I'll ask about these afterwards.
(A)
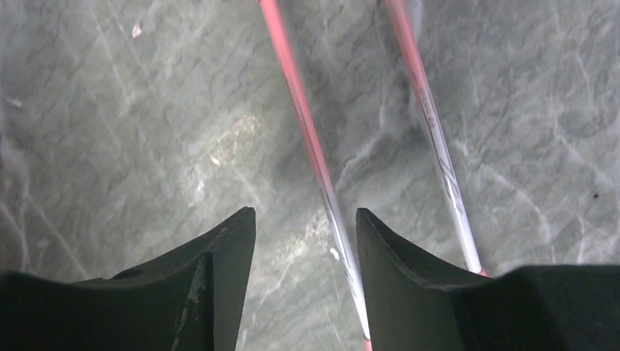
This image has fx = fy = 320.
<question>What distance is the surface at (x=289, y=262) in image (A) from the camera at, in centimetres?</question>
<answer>19.0 cm</answer>
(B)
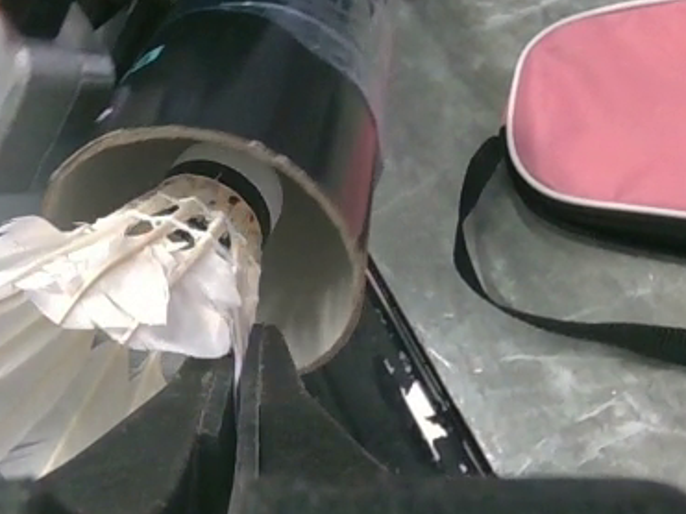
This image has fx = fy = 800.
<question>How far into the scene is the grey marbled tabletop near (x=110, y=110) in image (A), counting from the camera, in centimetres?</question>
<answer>16.2 cm</answer>
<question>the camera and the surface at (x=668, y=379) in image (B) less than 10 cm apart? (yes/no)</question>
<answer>No</answer>
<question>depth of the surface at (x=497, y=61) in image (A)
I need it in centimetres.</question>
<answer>14.8 cm</answer>
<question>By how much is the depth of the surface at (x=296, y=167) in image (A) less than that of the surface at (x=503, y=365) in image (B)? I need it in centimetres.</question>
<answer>21.6 cm</answer>
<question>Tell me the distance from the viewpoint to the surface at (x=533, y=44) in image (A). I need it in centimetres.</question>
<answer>14.6 cm</answer>
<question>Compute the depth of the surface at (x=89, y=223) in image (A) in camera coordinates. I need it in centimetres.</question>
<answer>18.5 cm</answer>
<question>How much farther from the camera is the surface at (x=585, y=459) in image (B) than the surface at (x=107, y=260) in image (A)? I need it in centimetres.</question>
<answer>16.4 cm</answer>
